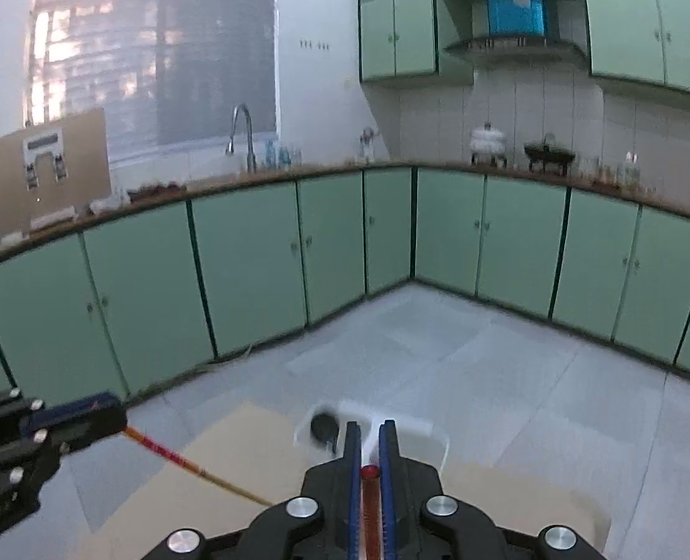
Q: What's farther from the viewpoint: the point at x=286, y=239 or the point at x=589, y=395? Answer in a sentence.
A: Comparing the point at x=589, y=395 and the point at x=286, y=239, the more distant object is the point at x=286, y=239.
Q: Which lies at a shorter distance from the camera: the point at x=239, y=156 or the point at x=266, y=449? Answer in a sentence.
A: The nearer to the camera, of the point at x=239, y=156 and the point at x=266, y=449, is the point at x=266, y=449.
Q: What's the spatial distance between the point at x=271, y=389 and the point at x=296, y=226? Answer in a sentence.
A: Measured point to point, the point at x=271, y=389 and the point at x=296, y=226 are 2.4ft apart.
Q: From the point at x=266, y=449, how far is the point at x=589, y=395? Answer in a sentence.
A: The vector from the point at x=266, y=449 to the point at x=589, y=395 has a length of 4.5ft.
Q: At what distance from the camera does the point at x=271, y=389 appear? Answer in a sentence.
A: The camera sees the point at x=271, y=389 at a depth of 4.9ft.
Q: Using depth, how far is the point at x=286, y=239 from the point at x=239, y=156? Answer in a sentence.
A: The estimated distance from the point at x=239, y=156 to the point at x=286, y=239 is 2.3ft.
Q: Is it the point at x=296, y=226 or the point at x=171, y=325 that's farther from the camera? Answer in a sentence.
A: Between the point at x=296, y=226 and the point at x=171, y=325, the one lying at greater depth is the point at x=296, y=226.
